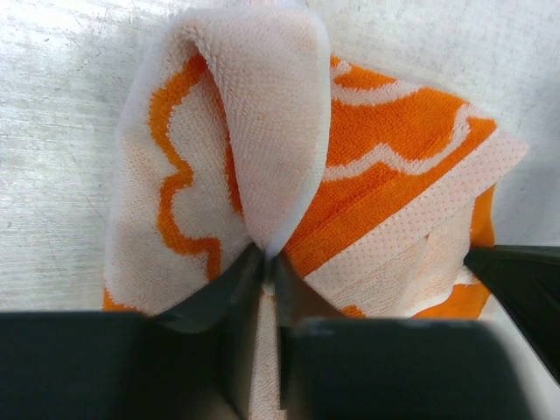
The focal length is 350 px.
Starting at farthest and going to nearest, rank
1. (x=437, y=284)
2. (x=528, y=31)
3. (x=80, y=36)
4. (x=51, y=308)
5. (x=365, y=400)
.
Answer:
(x=437, y=284) > (x=528, y=31) > (x=51, y=308) > (x=80, y=36) > (x=365, y=400)

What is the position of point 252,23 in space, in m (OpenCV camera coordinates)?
(-0.008, -0.062, 0.112)

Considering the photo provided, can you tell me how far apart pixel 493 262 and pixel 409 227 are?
78 mm

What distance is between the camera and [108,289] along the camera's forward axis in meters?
0.133

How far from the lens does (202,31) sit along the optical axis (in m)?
0.107

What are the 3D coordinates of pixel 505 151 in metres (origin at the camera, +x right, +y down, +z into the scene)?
(0.098, -0.027, 0.147)

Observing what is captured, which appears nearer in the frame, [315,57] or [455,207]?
[315,57]

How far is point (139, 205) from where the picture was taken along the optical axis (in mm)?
125

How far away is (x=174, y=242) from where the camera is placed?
0.134 meters

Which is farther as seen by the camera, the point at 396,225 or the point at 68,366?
the point at 396,225

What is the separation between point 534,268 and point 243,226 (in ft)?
0.488

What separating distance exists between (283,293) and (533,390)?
36.3 centimetres

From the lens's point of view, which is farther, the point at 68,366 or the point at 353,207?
the point at 353,207

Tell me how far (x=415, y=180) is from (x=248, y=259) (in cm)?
8.1

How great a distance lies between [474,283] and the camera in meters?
0.215

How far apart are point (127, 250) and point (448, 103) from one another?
0.146 meters

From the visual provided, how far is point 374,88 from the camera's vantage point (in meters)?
0.139

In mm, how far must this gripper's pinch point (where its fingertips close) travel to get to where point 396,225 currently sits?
58

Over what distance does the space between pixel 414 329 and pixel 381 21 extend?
141 mm

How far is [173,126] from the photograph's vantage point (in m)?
0.120

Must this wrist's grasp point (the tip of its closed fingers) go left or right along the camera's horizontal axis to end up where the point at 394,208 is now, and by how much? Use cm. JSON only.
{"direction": "right", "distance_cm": 5.5}

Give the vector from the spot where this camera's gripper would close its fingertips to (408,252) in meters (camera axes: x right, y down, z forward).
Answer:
(0.069, 0.002, 0.019)

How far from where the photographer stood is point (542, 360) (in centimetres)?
16.4

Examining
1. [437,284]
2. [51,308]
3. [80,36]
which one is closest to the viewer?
[80,36]

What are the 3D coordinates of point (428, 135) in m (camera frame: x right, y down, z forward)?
(0.064, -0.034, 0.147)

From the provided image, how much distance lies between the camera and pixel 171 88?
115mm

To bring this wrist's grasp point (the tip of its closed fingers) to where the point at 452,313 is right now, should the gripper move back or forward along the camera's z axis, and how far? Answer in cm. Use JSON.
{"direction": "forward", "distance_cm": 6.8}
